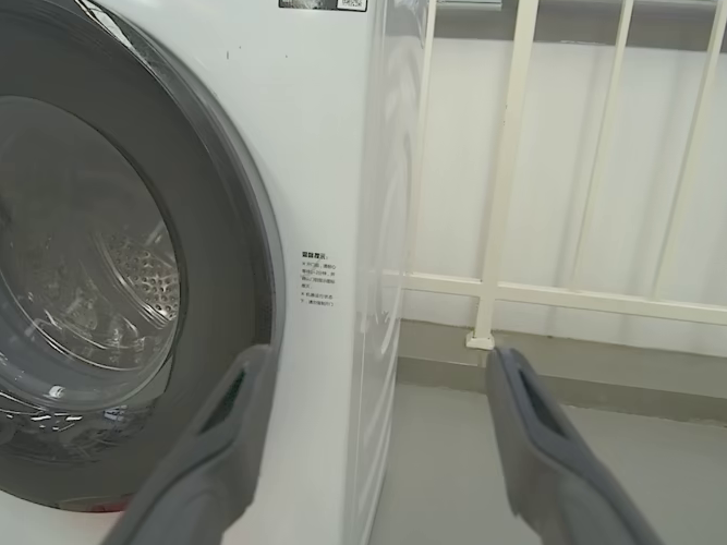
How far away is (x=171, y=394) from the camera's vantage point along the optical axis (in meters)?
0.477

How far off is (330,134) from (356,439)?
29.3 cm

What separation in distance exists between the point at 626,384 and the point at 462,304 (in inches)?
15.79

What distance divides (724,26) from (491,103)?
0.475m

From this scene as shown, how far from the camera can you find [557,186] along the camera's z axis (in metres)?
1.222

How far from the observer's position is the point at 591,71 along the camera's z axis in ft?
3.746

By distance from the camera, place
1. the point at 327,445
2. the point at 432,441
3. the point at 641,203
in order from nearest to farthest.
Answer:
the point at 327,445 → the point at 432,441 → the point at 641,203

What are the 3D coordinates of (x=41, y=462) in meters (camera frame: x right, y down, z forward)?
(-0.317, 0.187, 0.517)

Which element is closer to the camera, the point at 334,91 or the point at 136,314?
the point at 334,91

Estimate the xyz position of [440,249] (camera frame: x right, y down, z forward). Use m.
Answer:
(0.180, -0.056, 1.277)

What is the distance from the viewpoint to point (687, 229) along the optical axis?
1.212 meters

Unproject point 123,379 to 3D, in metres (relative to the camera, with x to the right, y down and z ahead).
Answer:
(-0.243, 0.108, 0.536)

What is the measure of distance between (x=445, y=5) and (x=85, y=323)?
94.0cm

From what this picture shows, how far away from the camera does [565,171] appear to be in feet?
3.971

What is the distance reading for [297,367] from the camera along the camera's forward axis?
0.470 meters

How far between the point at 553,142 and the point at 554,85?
12.1 centimetres

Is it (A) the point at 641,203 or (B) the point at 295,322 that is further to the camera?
(A) the point at 641,203

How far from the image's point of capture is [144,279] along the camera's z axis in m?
0.505

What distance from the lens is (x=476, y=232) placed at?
49.31 inches

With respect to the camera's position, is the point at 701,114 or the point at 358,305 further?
the point at 701,114

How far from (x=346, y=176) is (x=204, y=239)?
4.77 inches

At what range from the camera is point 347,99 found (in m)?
0.403

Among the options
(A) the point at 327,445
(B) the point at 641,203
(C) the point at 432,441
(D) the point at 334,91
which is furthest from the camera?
(B) the point at 641,203
